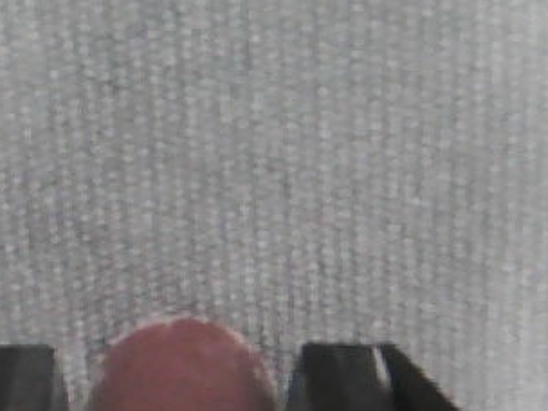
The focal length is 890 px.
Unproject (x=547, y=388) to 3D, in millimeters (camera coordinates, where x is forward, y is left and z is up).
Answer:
(139, -40, -27)

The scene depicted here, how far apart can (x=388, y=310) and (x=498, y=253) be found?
0.018 metres

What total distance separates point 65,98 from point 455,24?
54 mm

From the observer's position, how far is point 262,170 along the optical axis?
0.127 meters

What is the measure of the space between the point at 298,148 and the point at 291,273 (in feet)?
0.061

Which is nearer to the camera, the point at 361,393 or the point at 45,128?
the point at 361,393

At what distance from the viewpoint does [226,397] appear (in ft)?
0.351

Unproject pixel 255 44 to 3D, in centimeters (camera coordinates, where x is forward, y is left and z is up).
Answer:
(12.2, 0.3, 2.2)

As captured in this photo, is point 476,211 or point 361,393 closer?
point 361,393

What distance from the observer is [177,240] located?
0.424 feet

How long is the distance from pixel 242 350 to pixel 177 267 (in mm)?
16

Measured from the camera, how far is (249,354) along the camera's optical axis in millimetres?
124

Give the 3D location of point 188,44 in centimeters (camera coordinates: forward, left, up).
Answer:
(12.2, 1.2, 2.2)

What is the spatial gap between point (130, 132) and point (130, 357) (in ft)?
0.103

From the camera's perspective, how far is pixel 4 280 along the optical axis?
130 millimetres

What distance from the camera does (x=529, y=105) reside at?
0.126 metres

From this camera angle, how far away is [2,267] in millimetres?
129

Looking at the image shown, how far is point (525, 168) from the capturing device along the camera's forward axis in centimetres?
12.9

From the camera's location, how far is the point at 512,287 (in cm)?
13.4
